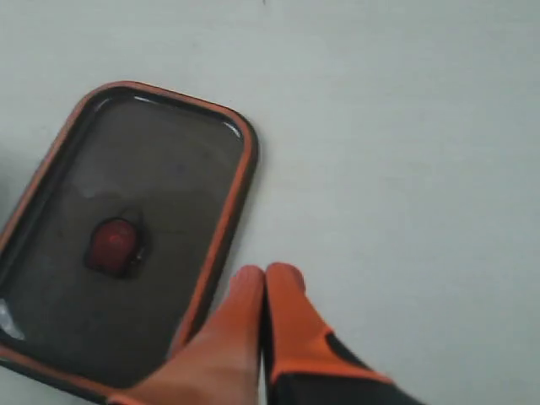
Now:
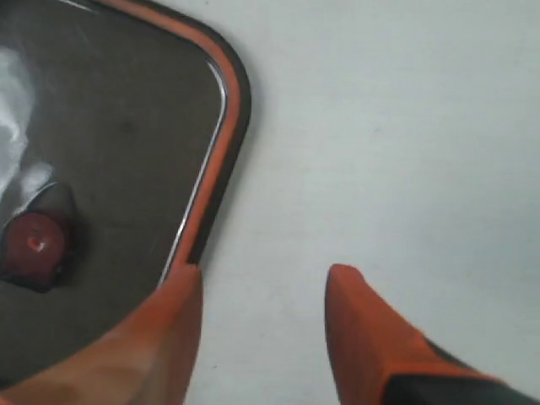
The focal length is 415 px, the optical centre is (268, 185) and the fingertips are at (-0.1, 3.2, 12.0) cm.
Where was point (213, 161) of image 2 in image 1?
[236, 179]
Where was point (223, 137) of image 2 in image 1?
[241, 164]
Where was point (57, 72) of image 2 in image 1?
[137, 139]
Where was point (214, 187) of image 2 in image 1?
[236, 198]
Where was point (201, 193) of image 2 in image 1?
[228, 202]
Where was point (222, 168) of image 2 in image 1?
[241, 185]
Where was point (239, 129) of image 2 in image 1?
[251, 160]
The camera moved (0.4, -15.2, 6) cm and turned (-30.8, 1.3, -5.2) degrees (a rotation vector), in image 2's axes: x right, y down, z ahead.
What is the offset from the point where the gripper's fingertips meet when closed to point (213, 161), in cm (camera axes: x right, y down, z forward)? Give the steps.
In image 1: (236, 179)
Lens distortion: small
Without the rotation = (236, 179) rotated by (30.8, -1.3, 5.2) degrees = (232, -75)
Shift in y = -75 - 161 = -236 px
Pixels from centre = -75 - 185 = -260 px
Depth = (focal length * move down - pixels from centre * move ahead) / shift = (415 * (-15.2) - (-260) * 6) / (-236) = (-6308 - (-1560)) / (-236) = -4748 / (-236) = 20.1 cm
Right of the camera = (x - centre x) * depth / focal length = (213 - 268) * 20.1 / 415 = -2.7 cm
Down from the camera = (y - centre y) * depth / focal length = (161 - 185) * 20.1 / 415 = -1.2 cm
From the fingertips = (right, down, depth) - fingertips = (-2.7, -1.2, 20.1) - (-0.1, 3.2, 12.0) = (-2.6, -4.4, 8.1) cm
Between the fingers? no
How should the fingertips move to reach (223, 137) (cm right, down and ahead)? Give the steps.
In image 1: (241, 164)
Lens distortion: small
Without the rotation = (241, 164) rotated by (30.8, -1.3, 5.2) degrees = (239, -95)
Shift in y = -95 - 137 = -232 px
Pixels from centre = -95 - 185 = -280 px
Depth = (focal length * move down - pixels from centre * move ahead) / shift = (415 * (-15.2) - (-280) * 6) / (-232) = (-6308 - (-1680)) / (-232) = -4628 / (-232) = 19.9 cm
Right of the camera = (x - centre x) * depth / focal length = (223 - 268) * 19.9 / 415 = -2.2 cm
Down from the camera = (y - centre y) * depth / focal length = (137 - 185) * 19.9 / 415 = -2.3 cm
From the fingertips = (right, down, depth) - fingertips = (-2.2, -2.3, 19.9) - (-0.1, 3.2, 12.0) = (-2.1, -5.5, 7.9) cm
Between the fingers? no
